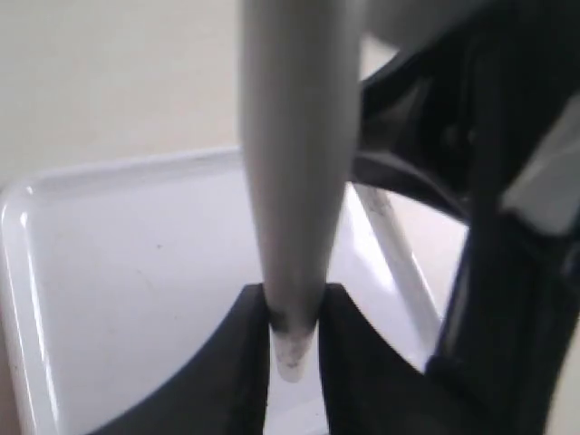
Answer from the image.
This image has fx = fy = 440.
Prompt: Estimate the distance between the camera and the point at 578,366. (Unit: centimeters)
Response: Measured from the camera, the point at 578,366 is 37.1 centimeters away.

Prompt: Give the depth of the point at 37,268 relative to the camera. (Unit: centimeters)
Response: The point at 37,268 is at a depth of 25.0 centimeters.

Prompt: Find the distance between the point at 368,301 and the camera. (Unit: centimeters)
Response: The distance from the camera to the point at 368,301 comes out to 31.9 centimeters.

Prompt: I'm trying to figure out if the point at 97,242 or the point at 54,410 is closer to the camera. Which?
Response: Depth-wise, of the point at 97,242 and the point at 54,410, the nearer is the point at 54,410.

